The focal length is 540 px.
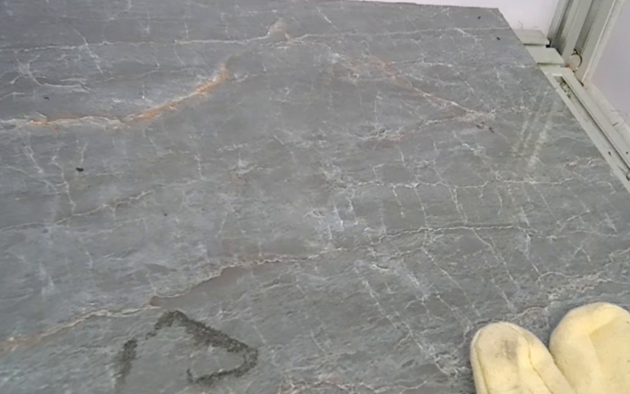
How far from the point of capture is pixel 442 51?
391 millimetres

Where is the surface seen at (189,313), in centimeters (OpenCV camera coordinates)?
(-4.8, 4.4, 21.7)

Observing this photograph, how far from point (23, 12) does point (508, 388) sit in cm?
36.4

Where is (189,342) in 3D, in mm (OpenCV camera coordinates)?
(-46, 52, 206)

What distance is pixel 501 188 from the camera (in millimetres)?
284

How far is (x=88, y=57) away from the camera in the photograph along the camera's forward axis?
350 mm

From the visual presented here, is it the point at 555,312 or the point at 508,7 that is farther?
the point at 508,7

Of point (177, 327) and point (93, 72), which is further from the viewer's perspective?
point (93, 72)

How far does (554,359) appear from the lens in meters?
0.20

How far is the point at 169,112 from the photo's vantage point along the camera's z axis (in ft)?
1.03

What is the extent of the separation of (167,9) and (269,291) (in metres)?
0.25

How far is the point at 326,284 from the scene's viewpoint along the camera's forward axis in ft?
0.75

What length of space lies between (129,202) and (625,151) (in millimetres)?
331

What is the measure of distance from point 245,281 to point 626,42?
360mm

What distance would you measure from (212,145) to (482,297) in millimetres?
157

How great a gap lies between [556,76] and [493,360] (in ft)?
0.98

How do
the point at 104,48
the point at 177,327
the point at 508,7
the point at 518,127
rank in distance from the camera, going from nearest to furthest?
the point at 177,327 → the point at 518,127 → the point at 104,48 → the point at 508,7

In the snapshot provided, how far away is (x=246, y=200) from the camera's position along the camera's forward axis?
10.48 inches

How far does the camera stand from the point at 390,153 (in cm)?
30.0

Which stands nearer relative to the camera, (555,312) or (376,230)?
(555,312)

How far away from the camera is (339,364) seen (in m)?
0.20

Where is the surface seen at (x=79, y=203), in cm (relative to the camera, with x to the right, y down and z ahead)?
(-10.4, 0.5, 25.9)

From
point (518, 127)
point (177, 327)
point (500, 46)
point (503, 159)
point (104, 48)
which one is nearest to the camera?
point (177, 327)
